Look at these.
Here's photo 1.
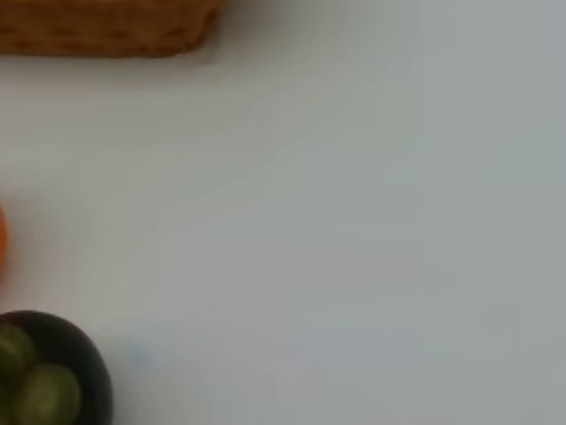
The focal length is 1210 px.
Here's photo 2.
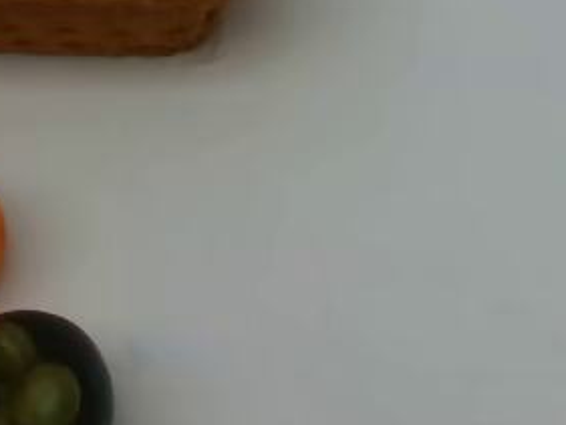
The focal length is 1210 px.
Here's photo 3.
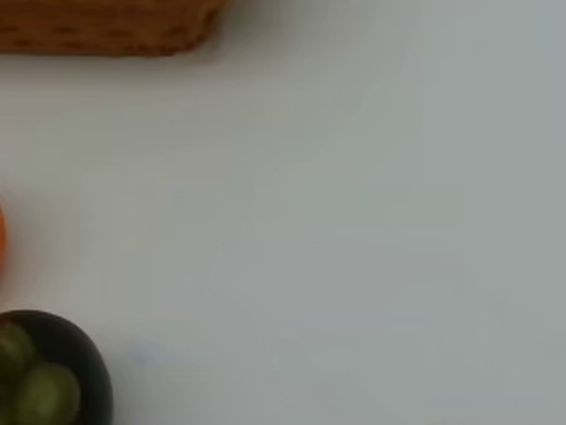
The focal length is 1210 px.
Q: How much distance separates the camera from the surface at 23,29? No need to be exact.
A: Maybe 53cm.
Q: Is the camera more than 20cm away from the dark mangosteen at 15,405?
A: yes
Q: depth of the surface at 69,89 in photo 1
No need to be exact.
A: Approximately 54cm.
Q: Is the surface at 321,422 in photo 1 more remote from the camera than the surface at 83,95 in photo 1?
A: no
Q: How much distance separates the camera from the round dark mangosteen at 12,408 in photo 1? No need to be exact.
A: It's 38cm away.
